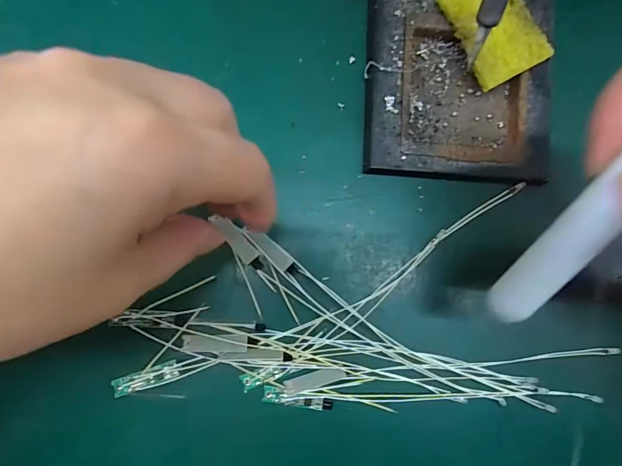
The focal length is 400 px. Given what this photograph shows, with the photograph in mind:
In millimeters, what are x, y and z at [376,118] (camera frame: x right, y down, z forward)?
(34, -59, 214)

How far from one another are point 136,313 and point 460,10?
22.6 centimetres

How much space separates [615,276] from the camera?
9.28 inches

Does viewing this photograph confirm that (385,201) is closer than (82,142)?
No

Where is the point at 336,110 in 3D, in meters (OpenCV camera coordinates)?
(0.014, -0.066, 0.224)

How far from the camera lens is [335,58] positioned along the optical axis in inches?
8.93

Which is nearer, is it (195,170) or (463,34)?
(195,170)

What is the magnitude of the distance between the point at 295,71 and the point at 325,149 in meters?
0.045

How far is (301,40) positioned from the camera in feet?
0.742

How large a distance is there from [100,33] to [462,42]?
0.187 metres

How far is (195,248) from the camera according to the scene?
0.147m

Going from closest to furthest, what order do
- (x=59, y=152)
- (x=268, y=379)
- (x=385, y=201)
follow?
1. (x=59, y=152)
2. (x=268, y=379)
3. (x=385, y=201)

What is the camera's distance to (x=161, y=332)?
197mm

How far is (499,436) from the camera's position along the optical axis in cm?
20.7

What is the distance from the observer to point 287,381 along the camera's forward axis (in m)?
0.201

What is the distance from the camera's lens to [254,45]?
224 mm

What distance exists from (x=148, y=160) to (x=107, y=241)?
0.021m

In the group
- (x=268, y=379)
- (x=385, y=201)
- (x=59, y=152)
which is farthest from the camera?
(x=385, y=201)

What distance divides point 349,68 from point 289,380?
171 mm

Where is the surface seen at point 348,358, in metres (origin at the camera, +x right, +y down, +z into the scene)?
(0.019, 0.066, 0.204)

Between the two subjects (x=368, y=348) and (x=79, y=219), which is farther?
(x=368, y=348)

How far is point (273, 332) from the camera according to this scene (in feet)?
0.665
